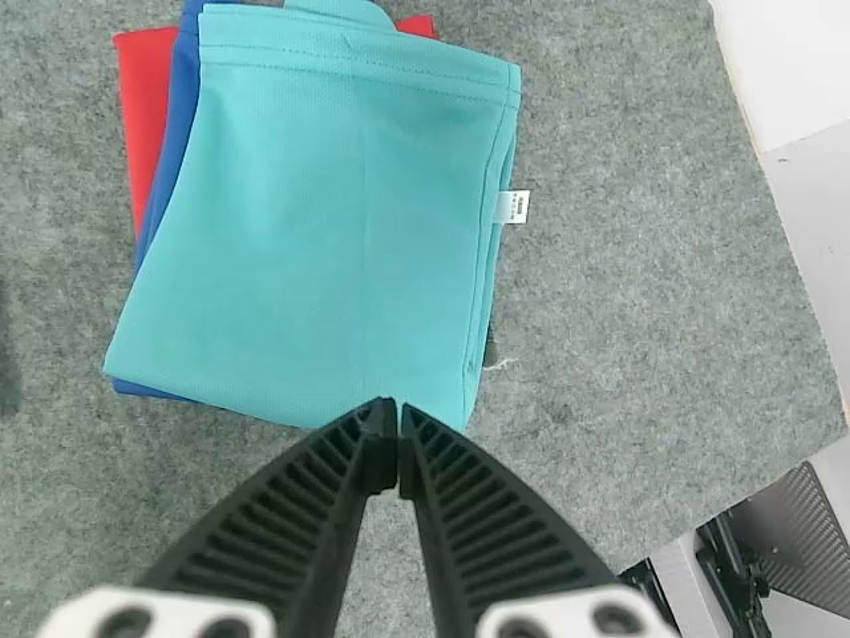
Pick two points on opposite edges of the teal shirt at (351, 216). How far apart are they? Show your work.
Real size ≈ 14.7 cm
Edges: (155, 178), (498, 246)
Size in pixels = √((498 - 155)² + (246 - 178)²) = 350 px
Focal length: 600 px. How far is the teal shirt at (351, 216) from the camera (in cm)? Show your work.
Depth = focal length × real size / size in pixels = 600 × 14.7 / 350 = 25.2 cm
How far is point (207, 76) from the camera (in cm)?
24.5
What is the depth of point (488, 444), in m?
0.335
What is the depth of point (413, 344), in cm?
23.2
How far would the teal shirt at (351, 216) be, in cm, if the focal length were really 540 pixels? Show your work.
Depth = focal length × real size / size in pixels = 540 × 14.7 / 350 = 22.7 cm
